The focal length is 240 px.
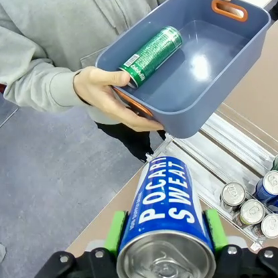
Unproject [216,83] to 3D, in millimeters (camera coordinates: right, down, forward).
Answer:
(111, -80, 329)

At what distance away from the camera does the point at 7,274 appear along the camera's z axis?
1.521m

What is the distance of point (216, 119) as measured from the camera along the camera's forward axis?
66.0cm

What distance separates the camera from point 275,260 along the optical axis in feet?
0.274

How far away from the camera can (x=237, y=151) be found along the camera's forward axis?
0.610m

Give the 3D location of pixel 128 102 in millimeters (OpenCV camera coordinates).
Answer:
(-19, -62, 406)

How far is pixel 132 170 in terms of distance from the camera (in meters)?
1.630

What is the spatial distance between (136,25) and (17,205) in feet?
5.962

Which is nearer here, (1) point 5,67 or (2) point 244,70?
(2) point 244,70

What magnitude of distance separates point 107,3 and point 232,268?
20.33 inches

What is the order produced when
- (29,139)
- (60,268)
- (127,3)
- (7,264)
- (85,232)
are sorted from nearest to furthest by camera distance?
(60,268) → (127,3) → (85,232) → (7,264) → (29,139)

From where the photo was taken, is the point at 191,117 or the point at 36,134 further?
the point at 36,134

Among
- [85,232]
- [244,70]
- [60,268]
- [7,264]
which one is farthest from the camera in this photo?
[7,264]

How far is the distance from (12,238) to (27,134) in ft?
2.938

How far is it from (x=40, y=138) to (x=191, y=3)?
1788 mm

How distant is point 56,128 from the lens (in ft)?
6.356

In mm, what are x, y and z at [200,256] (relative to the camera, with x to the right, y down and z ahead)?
(28, 55, 100)

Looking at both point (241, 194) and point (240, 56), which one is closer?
point (240, 56)

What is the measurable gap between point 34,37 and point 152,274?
1.627 ft

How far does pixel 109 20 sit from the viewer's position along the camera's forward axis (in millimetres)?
482

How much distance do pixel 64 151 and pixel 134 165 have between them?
596 millimetres

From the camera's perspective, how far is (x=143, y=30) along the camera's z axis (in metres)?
0.428

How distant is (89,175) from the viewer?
1693 mm
